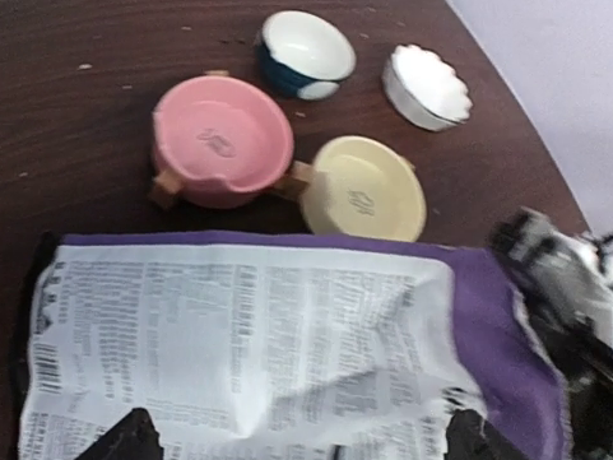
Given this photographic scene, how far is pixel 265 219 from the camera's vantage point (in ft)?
1.364

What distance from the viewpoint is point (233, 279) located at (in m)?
0.222

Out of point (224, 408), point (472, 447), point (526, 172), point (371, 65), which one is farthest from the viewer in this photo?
point (526, 172)

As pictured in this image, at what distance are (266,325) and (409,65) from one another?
0.494 metres

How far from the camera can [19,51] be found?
14.37 inches

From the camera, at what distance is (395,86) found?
21.43 inches

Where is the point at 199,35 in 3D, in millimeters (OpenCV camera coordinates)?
(-130, -237, 475)

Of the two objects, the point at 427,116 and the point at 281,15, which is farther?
the point at 427,116

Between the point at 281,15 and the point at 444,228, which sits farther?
the point at 444,228

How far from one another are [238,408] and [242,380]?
0.016m

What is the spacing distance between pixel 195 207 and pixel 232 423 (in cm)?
22.8

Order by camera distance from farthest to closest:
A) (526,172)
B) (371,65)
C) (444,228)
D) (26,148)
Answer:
(526,172), (371,65), (444,228), (26,148)

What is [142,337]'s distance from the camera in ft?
0.716

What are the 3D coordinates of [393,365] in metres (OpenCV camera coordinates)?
(0.046, 0.072, 0.219)

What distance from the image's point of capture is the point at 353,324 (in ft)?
0.740

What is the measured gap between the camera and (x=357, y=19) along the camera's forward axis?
24.53 inches

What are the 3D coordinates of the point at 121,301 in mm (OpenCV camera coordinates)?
(-103, 41, 223)

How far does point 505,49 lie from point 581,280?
32.25 inches

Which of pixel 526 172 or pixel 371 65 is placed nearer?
pixel 371 65

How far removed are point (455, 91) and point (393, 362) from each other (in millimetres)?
496

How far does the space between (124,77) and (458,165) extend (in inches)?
17.71

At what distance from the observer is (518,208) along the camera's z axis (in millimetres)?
608

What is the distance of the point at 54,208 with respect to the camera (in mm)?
331
